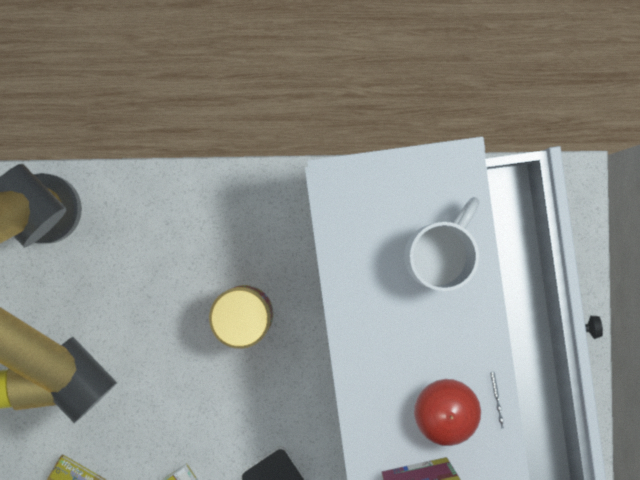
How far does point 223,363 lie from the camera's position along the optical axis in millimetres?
1593

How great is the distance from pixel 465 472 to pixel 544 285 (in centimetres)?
25.4

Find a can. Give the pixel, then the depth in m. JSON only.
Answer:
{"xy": [241, 316], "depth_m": 1.484}

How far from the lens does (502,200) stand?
1.45m

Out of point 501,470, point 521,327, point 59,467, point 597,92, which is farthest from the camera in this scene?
point 597,92

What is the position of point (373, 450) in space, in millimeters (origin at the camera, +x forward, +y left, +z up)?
(1327, -58, -227)

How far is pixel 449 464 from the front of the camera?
128.1 cm

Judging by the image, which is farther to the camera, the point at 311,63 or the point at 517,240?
the point at 311,63

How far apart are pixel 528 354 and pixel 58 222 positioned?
1.991ft

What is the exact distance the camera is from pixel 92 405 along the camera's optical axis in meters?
1.40

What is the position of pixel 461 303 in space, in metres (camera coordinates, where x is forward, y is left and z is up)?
(1.329, -0.152, -0.068)

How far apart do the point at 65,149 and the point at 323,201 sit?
1314mm

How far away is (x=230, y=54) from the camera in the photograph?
252.7 cm

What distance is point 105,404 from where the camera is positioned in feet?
5.22

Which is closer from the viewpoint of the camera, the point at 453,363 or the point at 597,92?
the point at 453,363

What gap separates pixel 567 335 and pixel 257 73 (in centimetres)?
130.8

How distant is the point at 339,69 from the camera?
252.6 cm

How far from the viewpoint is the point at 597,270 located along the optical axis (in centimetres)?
159.4
